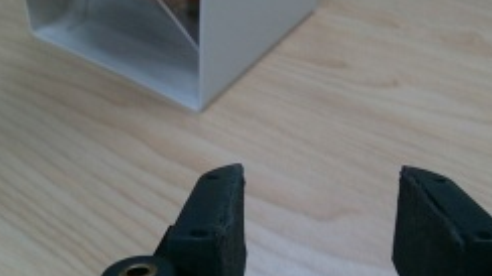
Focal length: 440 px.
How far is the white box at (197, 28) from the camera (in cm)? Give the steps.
True span: about 16.7 cm
Edges: (31, 28), (293, 28)
Span in the image = 293 - 31 = 262 px
Depth = focal length * true span / span in the image = 440 * 16.7 / 262 = 28.0 cm
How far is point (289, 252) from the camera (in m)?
0.182
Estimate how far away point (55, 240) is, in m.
0.184
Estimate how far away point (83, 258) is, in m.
0.179
